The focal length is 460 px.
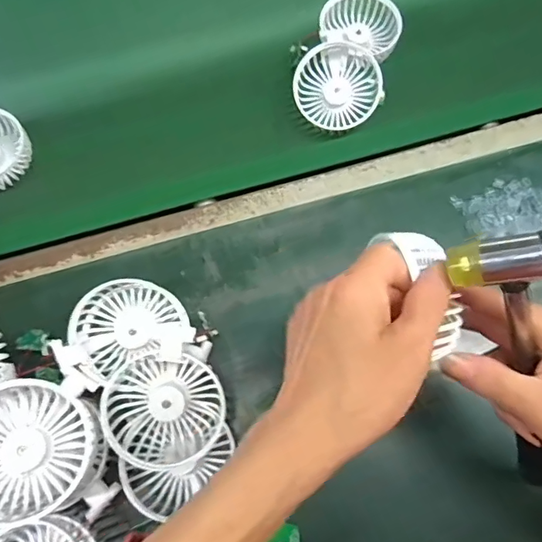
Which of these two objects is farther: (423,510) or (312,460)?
(423,510)

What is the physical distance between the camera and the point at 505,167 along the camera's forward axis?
471 millimetres

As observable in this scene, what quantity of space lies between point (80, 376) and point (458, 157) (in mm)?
422

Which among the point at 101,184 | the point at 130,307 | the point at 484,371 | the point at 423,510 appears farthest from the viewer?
the point at 101,184

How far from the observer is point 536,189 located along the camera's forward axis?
1.519 ft

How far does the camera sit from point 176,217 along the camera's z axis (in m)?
0.459

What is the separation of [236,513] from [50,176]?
1.519ft

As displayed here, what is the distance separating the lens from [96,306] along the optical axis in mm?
391

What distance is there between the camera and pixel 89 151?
556 mm

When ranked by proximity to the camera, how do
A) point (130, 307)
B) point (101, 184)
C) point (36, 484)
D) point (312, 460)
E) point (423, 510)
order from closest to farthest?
point (312, 460)
point (36, 484)
point (130, 307)
point (423, 510)
point (101, 184)

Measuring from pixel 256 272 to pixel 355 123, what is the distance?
0.195m

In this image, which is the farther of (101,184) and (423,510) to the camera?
(101,184)

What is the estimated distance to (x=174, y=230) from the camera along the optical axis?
0.456m

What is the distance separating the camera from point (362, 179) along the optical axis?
0.480 m

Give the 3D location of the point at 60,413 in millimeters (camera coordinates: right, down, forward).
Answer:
(-156, 105, 339)

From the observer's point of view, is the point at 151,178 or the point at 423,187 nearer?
the point at 423,187

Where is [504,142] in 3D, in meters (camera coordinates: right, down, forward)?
(0.255, -0.140, 0.501)

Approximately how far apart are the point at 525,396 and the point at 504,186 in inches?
10.91

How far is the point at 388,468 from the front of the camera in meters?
0.456

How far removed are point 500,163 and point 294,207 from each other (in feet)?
0.715

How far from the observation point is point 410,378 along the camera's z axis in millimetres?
215

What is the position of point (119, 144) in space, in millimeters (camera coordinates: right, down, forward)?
(-187, -157, 569)

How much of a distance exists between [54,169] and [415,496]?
524 millimetres
